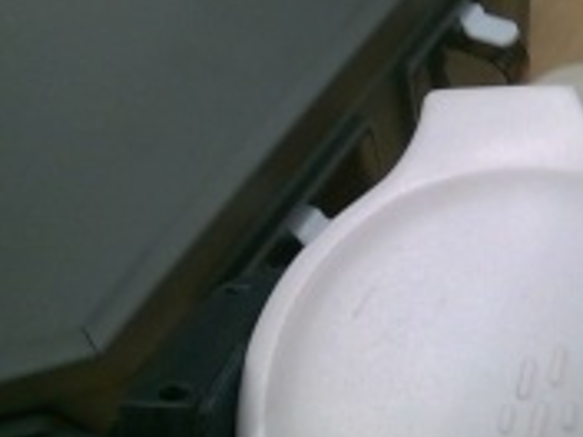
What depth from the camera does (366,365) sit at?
0.079 m

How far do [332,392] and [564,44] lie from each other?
0.502 metres

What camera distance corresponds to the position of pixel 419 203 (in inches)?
3.45

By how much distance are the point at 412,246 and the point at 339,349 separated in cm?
1.5

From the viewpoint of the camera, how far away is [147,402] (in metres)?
0.075

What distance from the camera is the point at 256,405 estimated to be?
0.262ft

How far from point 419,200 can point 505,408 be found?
0.092 ft

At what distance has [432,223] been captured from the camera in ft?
0.281

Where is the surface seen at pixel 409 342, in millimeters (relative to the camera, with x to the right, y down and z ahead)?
(13, 14, 79)

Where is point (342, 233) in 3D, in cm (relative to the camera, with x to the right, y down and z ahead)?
(0.7, 0.2, 8.9)

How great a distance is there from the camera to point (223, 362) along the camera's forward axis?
0.082 m

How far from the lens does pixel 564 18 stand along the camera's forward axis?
529mm

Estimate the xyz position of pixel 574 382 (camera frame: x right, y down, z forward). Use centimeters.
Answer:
(3.0, 1.7, 7.2)

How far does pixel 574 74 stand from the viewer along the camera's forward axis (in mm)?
296

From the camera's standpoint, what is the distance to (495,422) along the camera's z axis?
0.072 metres

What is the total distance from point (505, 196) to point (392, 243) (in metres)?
0.015
